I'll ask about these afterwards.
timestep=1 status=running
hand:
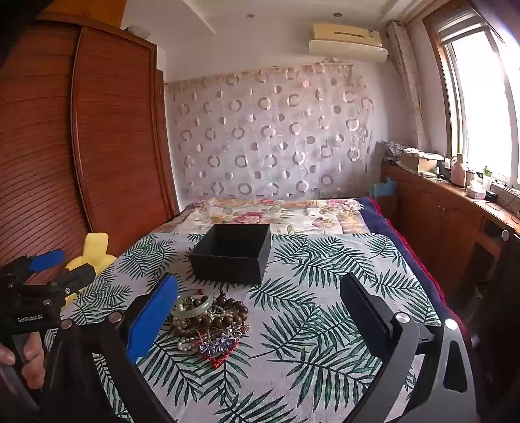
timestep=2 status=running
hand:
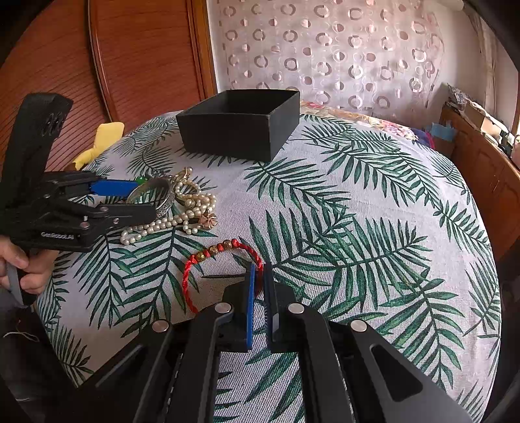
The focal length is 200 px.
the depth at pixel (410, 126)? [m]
Roughly 1.4 m from the viewpoint.
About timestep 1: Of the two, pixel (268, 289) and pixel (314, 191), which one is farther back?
Pixel (314, 191) is further away.
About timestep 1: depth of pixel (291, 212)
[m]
That's 1.4 m.
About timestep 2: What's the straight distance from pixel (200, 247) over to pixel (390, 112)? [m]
Somewhere around 2.2 m.
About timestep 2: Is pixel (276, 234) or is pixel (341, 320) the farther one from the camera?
I'd go with pixel (276, 234).
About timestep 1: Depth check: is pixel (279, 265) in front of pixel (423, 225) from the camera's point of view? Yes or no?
yes
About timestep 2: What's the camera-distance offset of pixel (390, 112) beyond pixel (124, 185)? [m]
Looks like 1.3 m.
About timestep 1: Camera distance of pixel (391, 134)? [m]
Somewhere near 1.8 m.
